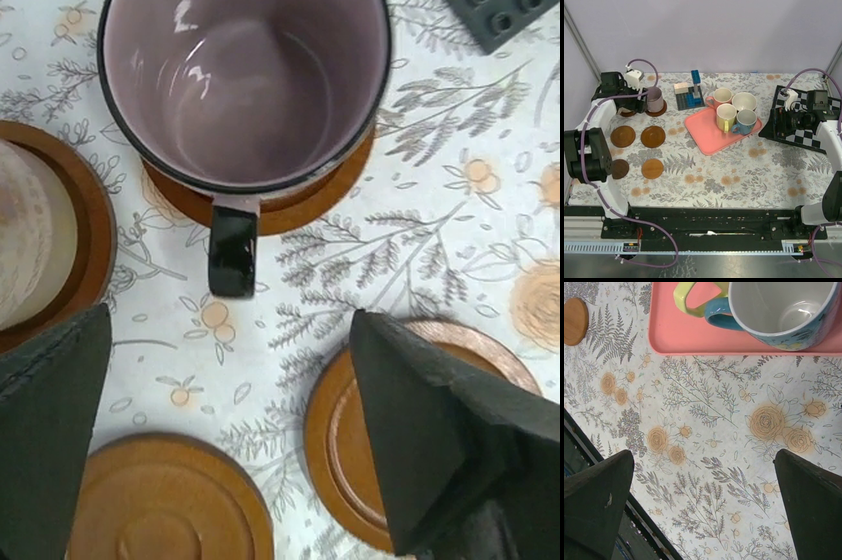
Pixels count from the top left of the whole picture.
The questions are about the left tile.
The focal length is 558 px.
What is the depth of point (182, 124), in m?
0.248
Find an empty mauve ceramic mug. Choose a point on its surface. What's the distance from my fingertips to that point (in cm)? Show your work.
Where the fingertips would meet: pixel (229, 325), depth ≈ 14.9 cm
Empty mauve ceramic mug: pixel (243, 62), depth ≈ 24.7 cm
Forward = object depth - fingertip depth = 24.7 - 14.9 = 9.8 cm
Right of the fingertips ≈ 0.5 cm
Down from the fingertips ≈ -10.4 cm
Straight-line distance = √(forward² + right² + down²) = √(9.8² + 0.5² + (-10.4)²) = 14.3 cm
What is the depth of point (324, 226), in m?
0.259
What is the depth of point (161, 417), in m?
0.265
